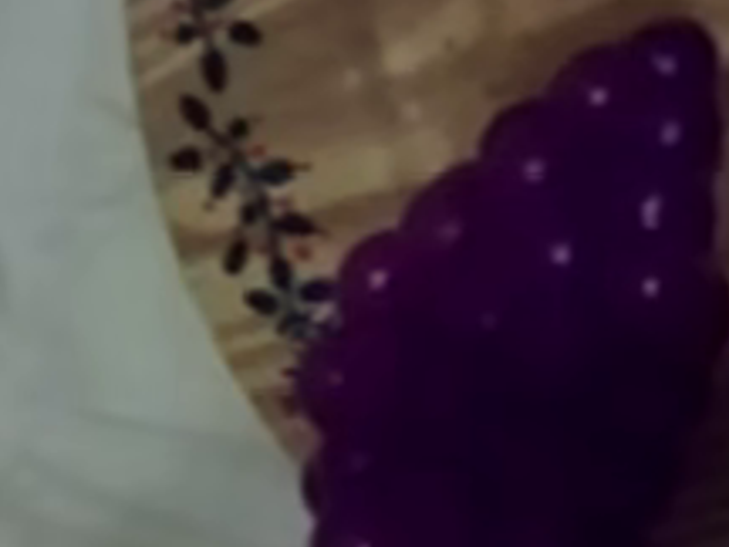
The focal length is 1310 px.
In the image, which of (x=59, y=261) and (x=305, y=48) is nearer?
(x=305, y=48)

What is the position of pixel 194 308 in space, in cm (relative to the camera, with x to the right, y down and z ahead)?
(-3.9, 0.8, 30.1)

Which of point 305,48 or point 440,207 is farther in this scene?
point 305,48

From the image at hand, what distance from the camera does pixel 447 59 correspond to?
0.266 m

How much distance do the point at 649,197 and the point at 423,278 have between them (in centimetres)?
4.0

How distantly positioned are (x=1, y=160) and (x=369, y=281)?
13.6 centimetres

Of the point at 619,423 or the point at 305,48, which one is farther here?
the point at 305,48

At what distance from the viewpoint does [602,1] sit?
25.3 cm

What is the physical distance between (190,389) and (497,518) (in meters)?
0.112

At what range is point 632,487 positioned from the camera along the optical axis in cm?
21.2

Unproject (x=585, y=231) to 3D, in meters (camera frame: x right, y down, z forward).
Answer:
(0.036, -0.007, 0.213)

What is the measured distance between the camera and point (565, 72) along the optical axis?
0.748 ft

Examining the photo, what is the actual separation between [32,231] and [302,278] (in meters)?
0.082

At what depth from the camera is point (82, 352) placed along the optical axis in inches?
12.46

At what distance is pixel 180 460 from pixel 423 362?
10.9 centimetres

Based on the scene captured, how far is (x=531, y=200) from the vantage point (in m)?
0.216

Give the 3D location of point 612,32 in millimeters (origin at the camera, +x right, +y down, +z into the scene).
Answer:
(48, -48, 253)

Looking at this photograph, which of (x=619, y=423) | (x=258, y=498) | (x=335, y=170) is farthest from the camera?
(x=258, y=498)

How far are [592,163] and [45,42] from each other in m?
0.155

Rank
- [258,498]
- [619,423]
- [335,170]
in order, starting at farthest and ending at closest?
1. [258,498]
2. [335,170]
3. [619,423]

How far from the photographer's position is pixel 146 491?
31.2cm

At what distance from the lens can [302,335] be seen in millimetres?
278

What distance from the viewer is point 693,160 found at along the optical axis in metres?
0.219
